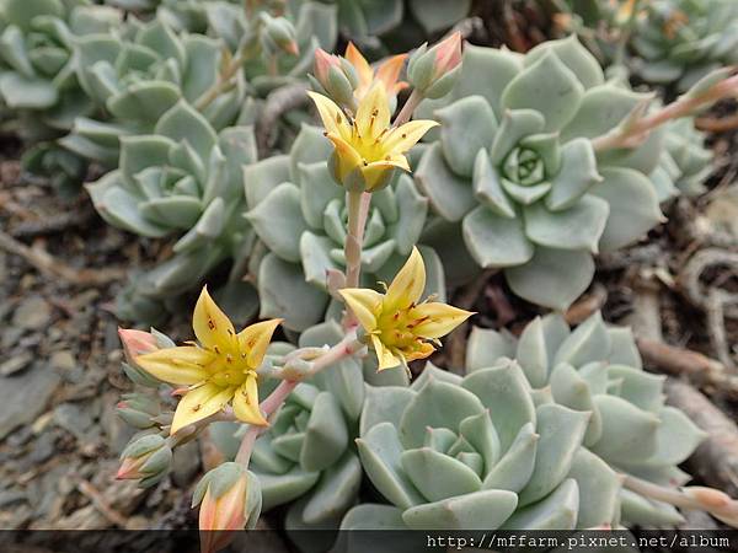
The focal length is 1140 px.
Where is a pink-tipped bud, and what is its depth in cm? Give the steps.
Location: (436, 66)
Edge pixels: (418, 90), (460, 33)
Size in the image = sqrt((460 - 418)**2 + (90 - 33)**2) = 71 px
Real size ~ 1.1 cm
Distance = focal length * real size / size in the image = 1140 * 1.1 / 71 = 17.7 cm
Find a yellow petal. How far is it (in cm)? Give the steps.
Location: (177, 364)
Edge pixels: (135, 363), (209, 363)
Size in the image = 209 - 135 = 74 px
Real size ~ 1.0 cm
Distance = focal length * real size / size in the image = 1140 * 1.0 / 74 = 15.4 cm
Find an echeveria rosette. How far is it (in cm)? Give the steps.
Location: (538, 167)
Edge pixels: (498, 49), (579, 293)
Size in the image = sqrt((579 - 498)**2 + (293 - 49)**2) = 257 px
Real size ~ 4.7 cm
Distance = focal length * real size / size in the image = 1140 * 4.7 / 257 = 20.8 cm
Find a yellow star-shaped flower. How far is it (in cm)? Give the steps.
Location: (214, 366)
Edge pixels: (171, 433), (271, 320)
Size in the image = sqrt((271 - 171)**2 + (433 - 320)**2) = 151 px
Real size ~ 2.1 cm
Distance = focal length * real size / size in the image = 1140 * 2.1 / 151 = 15.9 cm
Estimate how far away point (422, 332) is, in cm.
16.1
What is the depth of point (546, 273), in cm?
21.2
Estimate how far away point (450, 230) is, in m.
0.216
